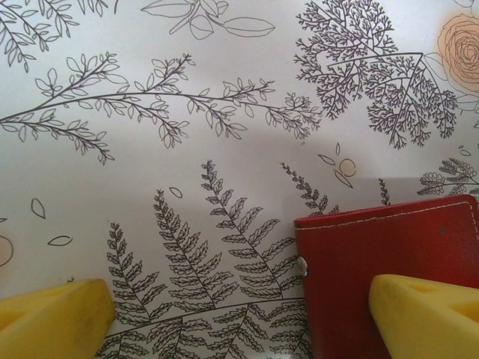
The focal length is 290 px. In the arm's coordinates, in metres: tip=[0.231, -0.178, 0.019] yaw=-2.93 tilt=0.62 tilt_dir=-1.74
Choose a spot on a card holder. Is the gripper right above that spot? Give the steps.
Card holder: pixel (389, 250)
Going straight down, the gripper lands at: (240, 280)
Error right in the picture: about 0.048 m
Error up in the picture: about 0.010 m
Picture right, in the arm's axes = (cos(yaw), sin(yaw)) = (cos(-2.93), sin(-2.93)) = (-0.978, -0.210)
Picture up, in the arm's axes = (-sin(yaw), cos(yaw)) = (0.210, -0.978)
Move = error right * picture right + error up * picture up = 0.048 * (-0.978, -0.210) + 0.010 * (0.210, -0.978) = (-0.045, -0.020) m
Target = tip + move = (0.231, -0.178) + (-0.045, -0.020) = (0.186, -0.198) m
Distance to move = sqrt((-0.045)^2 + (-0.020)^2) = 0.049 m
Lined up (within 0.02 m)? 0.049 >= 0.02, so no
